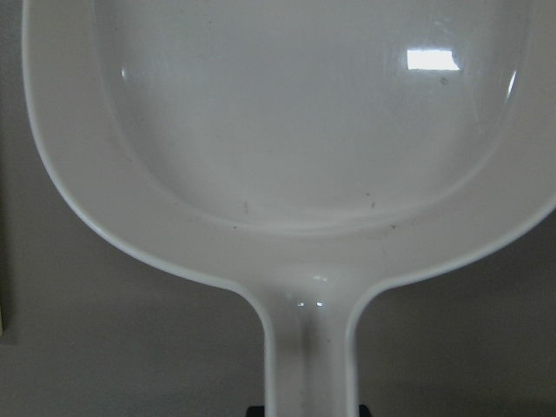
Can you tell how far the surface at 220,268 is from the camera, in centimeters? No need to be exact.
16
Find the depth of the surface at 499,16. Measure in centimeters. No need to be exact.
19
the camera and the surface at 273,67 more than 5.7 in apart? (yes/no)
yes
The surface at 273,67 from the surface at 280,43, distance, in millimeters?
12
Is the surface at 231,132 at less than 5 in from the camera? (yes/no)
no
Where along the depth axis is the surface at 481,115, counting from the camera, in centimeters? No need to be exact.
19
